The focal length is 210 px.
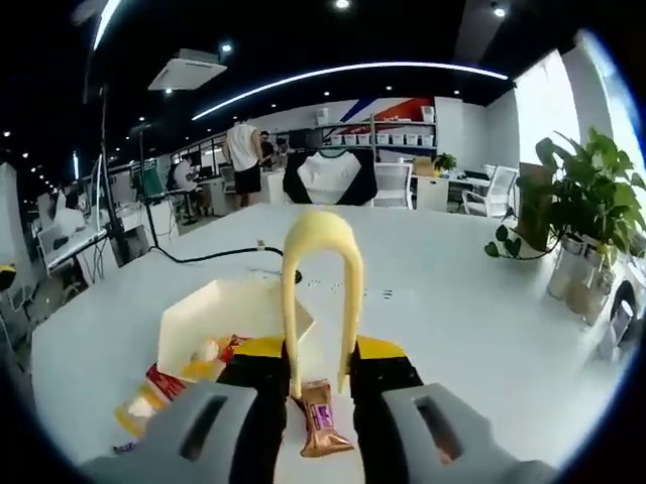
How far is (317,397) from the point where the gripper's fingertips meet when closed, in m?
0.089

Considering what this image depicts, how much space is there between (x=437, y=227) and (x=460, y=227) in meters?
0.091

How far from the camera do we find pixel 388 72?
122.29 inches

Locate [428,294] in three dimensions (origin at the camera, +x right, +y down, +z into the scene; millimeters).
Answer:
(172, 87, 299)

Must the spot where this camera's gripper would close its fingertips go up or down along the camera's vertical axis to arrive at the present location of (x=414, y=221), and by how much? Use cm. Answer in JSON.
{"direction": "up", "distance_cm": 11.8}

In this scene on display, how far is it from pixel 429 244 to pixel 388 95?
16.348 ft

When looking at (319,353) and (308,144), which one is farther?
(308,144)

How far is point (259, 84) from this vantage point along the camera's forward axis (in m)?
3.206

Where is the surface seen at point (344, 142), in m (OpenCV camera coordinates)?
(0.567, -2.265, 4.533)

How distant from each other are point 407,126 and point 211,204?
4.493 meters

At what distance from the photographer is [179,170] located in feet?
10.440

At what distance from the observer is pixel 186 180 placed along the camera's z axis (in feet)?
10.660

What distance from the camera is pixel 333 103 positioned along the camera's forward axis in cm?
446.1

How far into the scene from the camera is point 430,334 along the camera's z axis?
0.737 feet

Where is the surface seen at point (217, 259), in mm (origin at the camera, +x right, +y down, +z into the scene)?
(-245, 46, 465)

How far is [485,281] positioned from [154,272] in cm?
72.5

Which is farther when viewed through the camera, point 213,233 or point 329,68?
point 329,68

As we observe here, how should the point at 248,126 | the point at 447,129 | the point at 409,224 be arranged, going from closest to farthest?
the point at 409,224 → the point at 248,126 → the point at 447,129

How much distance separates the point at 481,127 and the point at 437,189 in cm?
282.3

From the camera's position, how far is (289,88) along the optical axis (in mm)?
3992

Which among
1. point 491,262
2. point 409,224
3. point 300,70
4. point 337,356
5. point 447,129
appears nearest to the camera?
point 337,356

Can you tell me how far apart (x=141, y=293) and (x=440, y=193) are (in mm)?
2664

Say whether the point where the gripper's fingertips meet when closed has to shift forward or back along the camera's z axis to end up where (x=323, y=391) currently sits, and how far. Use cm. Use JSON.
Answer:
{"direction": "forward", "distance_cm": 3.3}

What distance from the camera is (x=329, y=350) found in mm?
223

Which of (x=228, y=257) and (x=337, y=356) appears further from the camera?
(x=228, y=257)

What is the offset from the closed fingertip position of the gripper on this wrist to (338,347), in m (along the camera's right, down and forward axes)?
(0.010, 0.070, 0.099)

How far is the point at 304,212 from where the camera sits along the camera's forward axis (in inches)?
32.58
